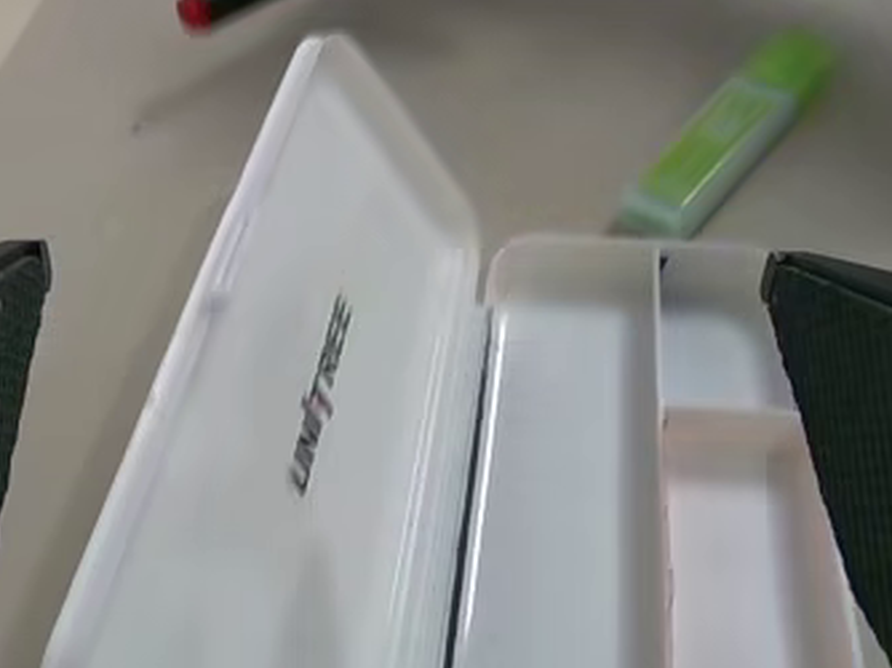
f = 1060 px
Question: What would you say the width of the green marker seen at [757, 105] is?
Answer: around 1 inch

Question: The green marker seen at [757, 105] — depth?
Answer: around 14 inches

